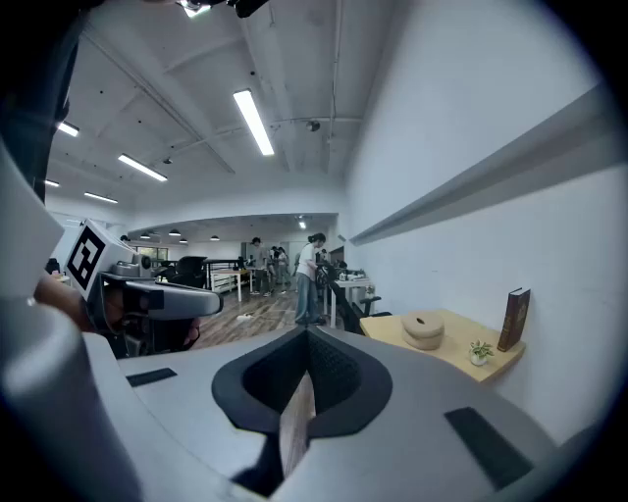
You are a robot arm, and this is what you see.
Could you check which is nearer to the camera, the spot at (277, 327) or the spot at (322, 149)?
the spot at (277, 327)

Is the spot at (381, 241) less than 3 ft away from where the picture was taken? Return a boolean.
false

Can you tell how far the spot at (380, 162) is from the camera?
~4 ft

